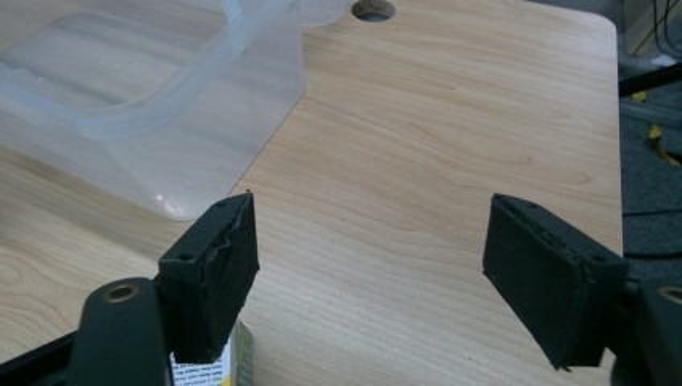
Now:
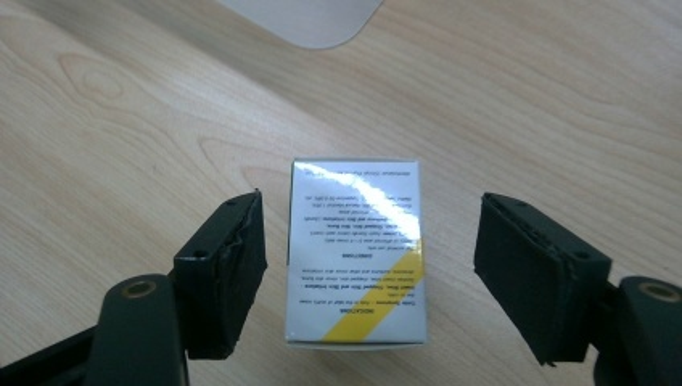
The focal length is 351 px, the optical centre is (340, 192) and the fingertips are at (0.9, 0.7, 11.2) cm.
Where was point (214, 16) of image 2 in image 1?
[109, 204]
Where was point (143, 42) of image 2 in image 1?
[46, 233]
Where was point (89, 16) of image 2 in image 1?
[4, 218]
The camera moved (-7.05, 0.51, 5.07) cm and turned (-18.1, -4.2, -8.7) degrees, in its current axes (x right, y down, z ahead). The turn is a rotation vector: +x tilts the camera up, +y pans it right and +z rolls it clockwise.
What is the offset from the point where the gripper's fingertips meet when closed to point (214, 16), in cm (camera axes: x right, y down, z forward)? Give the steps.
Match in image 1: (109, 204)
Lens distortion: small
With the camera's turn undone = (109, 204) rotated by (18.1, 4.2, 8.7) degrees = (142, 58)
Parallax in x = 142 - 214 = -72 px
Pixels from centre = 142 - 340 = -198 px
Depth = (focal length × move right - pixels from centre × move ahead) / parallax = (351 × (-7.05) - (-198) × 5.07) / (-72) = (-2474.55 - (-1003.86)) / (-72) = -1470.69 / (-72) = 20.4 cm
Right of the camera = (x - centre x) × depth / focal length = (214 - 340) × 20.4 / 351 = -7.3 cm
Down from the camera = (y - centre y) × depth / focal length = (16 - 192) × 20.4 / 351 = -10.2 cm
From the fingertips = (right, down, depth) - fingertips = (-7.3, -10.2, 20.4) - (0.9, 0.7, 11.2) = (-8.2, -10.9, 9.2) cm
Between the fingers? no
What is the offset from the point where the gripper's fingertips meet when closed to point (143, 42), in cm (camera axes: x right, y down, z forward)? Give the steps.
Match in image 1: (46, 233)
Lens distortion: small
With the camera's turn undone = (46, 233) rotated by (18.1, 4.2, 8.7) degrees = (84, 80)
Parallax in x = 84 - 143 = -59 px
Pixels from centre = 84 - 340 = -256 px
Depth = (focal length × move right - pixels from centre × move ahead) / parallax = (351 × (-7.05) - (-256) × 5.07) / (-59) = (-2474.55 - (-1297.92)) / (-59) = -1176.63 / (-59) = 19.9 cm
Right of the camera ≈ -11.3 cm
Down from the camera ≈ -8.6 cm
From the fingertips = (right, down, depth) - fingertips = (-11.3, -8.6, 19.9) - (0.9, 0.7, 11.2) = (-12.2, -9.3, 8.7) cm
Between the fingers? no
